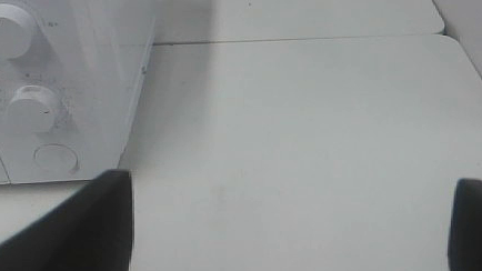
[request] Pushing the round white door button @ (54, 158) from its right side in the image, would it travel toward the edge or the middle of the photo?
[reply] the edge
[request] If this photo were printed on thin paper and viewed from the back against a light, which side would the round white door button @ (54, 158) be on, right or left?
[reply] right
